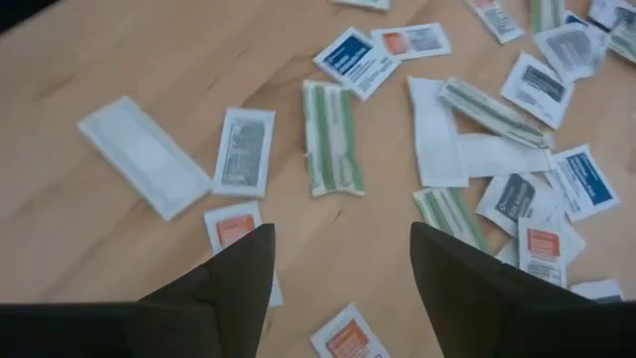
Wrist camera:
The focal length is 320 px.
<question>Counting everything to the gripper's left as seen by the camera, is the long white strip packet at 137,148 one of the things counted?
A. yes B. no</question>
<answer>A</answer>
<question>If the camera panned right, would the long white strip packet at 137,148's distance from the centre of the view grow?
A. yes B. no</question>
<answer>A</answer>
